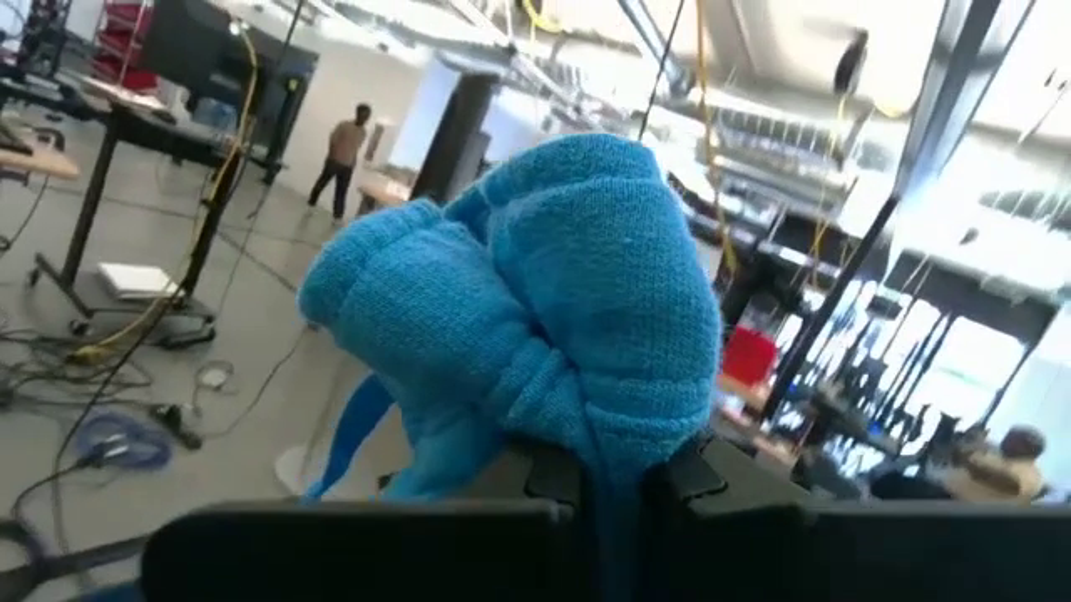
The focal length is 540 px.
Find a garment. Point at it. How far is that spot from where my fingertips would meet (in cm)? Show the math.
Where the fingertips would meet: at (590, 401), depth ≈ 11.0 cm
Garment: at (522, 308), depth ≈ 8.6 cm
Forward = object depth - fingertip depth = 8.6 - 11.0 = -2.4 cm
Right of the fingertips ≈ -1.3 cm
Down from the fingertips ≈ -1.9 cm
Distance = sqrt(forward^2 + right^2 + down^2) = sqrt((-2.4)^2 + (-1.3)^2 + (-1.9)^2) = 3.3 cm
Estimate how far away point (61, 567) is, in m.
1.391
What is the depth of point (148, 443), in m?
1.947
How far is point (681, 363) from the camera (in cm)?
7.6
